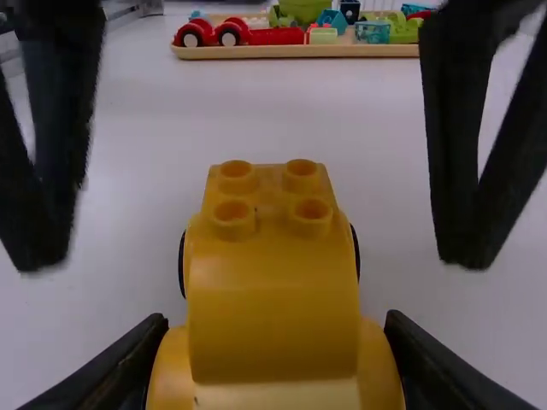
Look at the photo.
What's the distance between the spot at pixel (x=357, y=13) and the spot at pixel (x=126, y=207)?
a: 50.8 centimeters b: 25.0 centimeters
a
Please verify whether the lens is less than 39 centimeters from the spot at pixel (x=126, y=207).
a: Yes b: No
a
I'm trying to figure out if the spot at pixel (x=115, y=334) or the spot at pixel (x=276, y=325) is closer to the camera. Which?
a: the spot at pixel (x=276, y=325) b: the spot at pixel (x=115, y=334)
a
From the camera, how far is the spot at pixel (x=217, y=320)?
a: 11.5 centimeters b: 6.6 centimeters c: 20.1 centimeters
b
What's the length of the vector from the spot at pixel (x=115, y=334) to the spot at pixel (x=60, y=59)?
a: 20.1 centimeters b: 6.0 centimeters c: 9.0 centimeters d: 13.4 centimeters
c
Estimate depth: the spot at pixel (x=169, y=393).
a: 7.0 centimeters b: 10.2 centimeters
a
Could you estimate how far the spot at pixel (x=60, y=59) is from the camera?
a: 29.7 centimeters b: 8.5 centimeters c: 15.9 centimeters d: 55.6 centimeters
b
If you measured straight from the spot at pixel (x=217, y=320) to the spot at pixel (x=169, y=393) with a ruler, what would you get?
2.0 centimeters.
